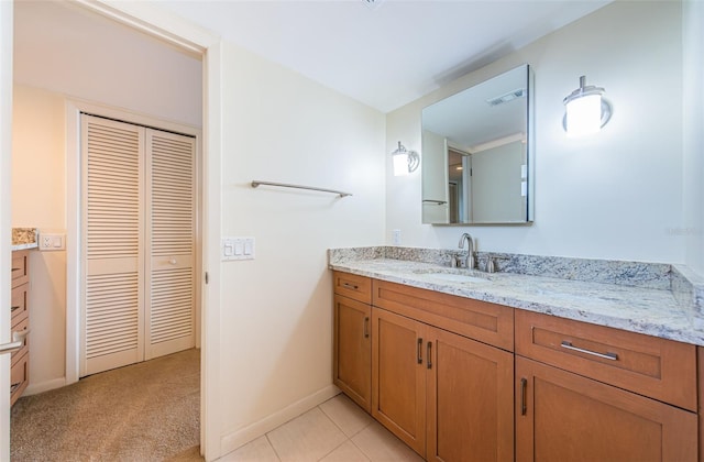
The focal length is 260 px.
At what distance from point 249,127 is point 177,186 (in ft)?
4.80

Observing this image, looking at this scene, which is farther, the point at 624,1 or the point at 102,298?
the point at 102,298

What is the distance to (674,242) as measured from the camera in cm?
105

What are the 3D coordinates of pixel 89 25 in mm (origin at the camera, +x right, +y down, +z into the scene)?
(-1321, -1033, 1303)

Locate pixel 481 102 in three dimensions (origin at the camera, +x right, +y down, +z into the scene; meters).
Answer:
(0.80, -0.79, 1.60)

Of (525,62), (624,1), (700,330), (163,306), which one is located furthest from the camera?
(163,306)

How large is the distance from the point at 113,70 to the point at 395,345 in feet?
8.04

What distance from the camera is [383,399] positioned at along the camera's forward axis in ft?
4.84

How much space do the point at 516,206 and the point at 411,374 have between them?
1.08 metres

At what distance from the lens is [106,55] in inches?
60.4

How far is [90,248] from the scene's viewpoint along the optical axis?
208 cm

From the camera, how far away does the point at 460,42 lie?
143 centimetres

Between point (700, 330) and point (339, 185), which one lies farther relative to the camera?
point (339, 185)

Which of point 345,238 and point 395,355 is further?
point 345,238

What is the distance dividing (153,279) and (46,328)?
685 mm

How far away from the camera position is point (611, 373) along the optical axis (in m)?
0.76

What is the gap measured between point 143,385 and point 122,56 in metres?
2.25

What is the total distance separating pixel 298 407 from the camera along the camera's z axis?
65.6 inches

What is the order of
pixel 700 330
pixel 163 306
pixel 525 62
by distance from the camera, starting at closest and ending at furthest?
1. pixel 700 330
2. pixel 525 62
3. pixel 163 306

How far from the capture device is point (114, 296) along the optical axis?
2.17m

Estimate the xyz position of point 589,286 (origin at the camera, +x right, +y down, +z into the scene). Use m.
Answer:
(1.04, 0.24, 1.14)

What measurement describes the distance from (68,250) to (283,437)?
2090 millimetres

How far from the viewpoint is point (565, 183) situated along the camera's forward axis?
1.32 meters
